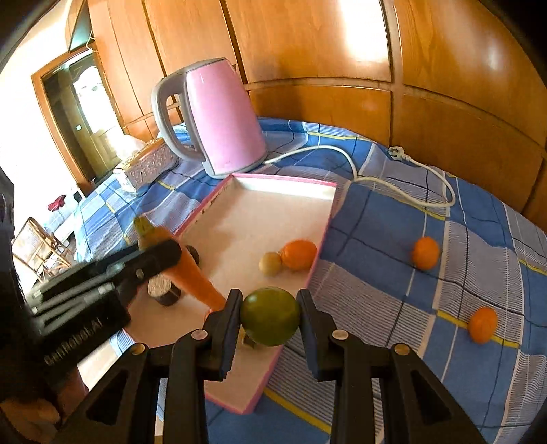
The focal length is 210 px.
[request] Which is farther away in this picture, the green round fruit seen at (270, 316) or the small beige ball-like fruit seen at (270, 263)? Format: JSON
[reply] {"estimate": "small beige ball-like fruit"}
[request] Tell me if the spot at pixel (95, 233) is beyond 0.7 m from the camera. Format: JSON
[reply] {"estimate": false}
